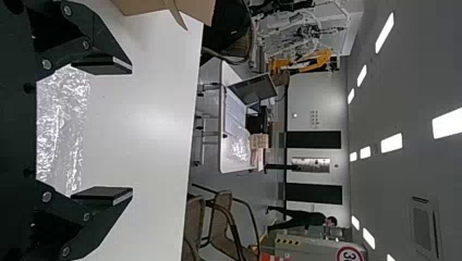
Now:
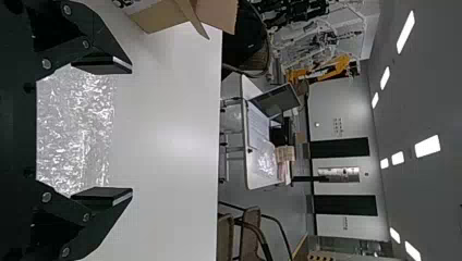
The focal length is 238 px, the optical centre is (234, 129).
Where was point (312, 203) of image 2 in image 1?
[283, 190]
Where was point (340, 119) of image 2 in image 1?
[317, 111]
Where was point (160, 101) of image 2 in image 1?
[136, 82]
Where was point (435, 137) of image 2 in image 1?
[399, 135]
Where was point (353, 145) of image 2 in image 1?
[327, 137]
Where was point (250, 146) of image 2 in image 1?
[225, 131]
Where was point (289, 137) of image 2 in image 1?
[264, 125]
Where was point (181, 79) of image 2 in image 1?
[159, 62]
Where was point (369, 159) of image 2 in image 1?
[340, 152]
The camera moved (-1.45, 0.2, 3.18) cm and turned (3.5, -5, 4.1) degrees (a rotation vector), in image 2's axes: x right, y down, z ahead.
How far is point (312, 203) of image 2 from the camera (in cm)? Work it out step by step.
Match in image 1: (283, 190)
Lens distortion: small
Without the rotation = (283, 190) rotated by (-3.5, 5, -4.1) degrees = (311, 203)
Disparity in x = 311 − 312 = -1 px, too small to triangulate
Depth ≈ 815.4 cm
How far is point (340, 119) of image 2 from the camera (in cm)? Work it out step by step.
Match in image 1: (317, 111)
Lens distortion: small
Without the rotation = (317, 111) rotated by (-3.5, 5, -4.1) degrees = (340, 118)
Disparity in y = 118 − 119 = -1 px, too small to triangulate
Depth ≈ 774.6 cm
